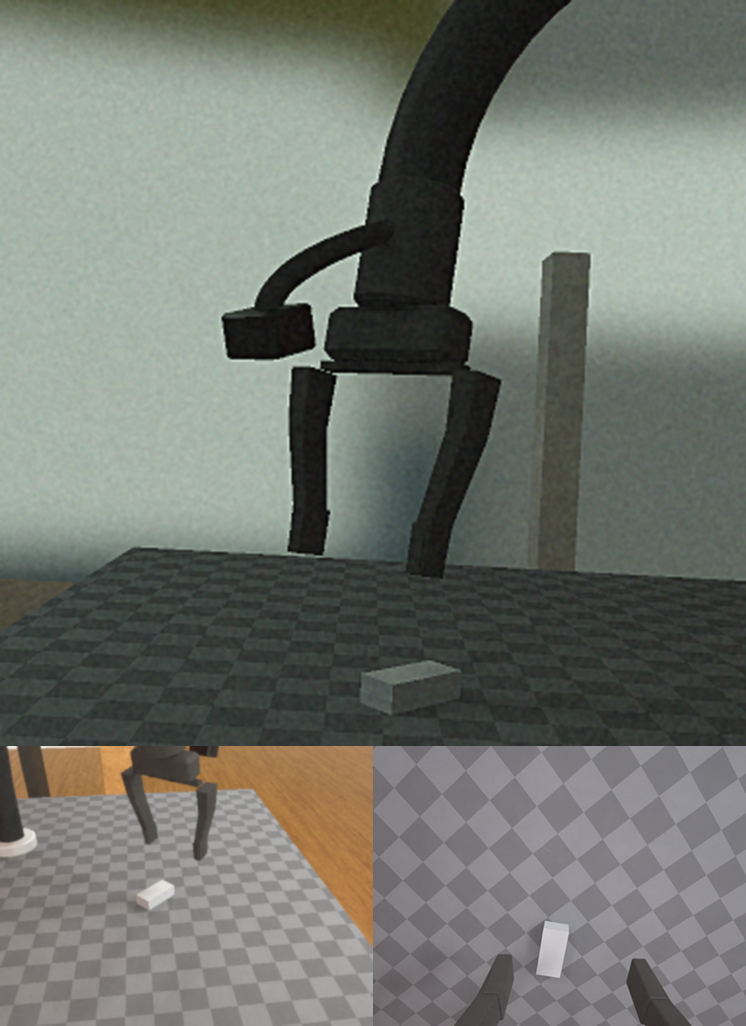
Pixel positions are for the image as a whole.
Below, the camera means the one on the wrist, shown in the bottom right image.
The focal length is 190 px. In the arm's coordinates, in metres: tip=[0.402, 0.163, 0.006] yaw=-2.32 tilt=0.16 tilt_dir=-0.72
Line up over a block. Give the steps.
Block: at (552, 949)
Going straight down, the gripper lands at: (568, 919)
Error right in the picture ≈ -0.016 m
Error up in the picture ≈ -0.027 m
Picture right, in the arm's axes = (cos(yaw), sin(yaw)) = (cos(-2.32), sin(-2.32)) = (-0.681, -0.732)
Picture up, in the arm's axes = (-sin(yaw), cos(yaw)) = (0.732, -0.681)
Move = error right * picture right + error up * picture up = -0.016 * (-0.681, -0.732) + (-0.027) * (0.732, -0.681) = (-0.009, 0.030) m
New position = tip + move = (0.402, 0.163) + (-0.009, 0.030) = (0.393, 0.193) m
Length of the move = sqrt((-0.009)^2 + 0.030^2) = 0.031 m
Lined up already (within 0.02 m)? 0.031 >= 0.02, so no
